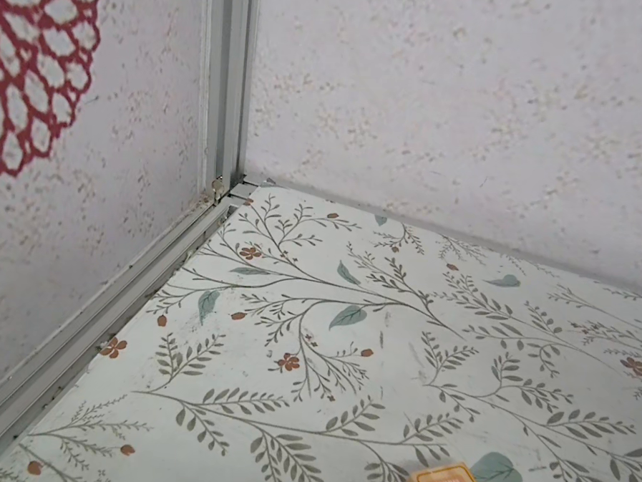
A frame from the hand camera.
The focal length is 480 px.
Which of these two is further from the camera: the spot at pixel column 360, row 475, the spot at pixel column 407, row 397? spot at pixel column 407, row 397
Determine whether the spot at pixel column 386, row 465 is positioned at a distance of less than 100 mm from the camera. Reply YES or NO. NO
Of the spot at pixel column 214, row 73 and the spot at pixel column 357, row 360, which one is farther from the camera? spot at pixel column 214, row 73
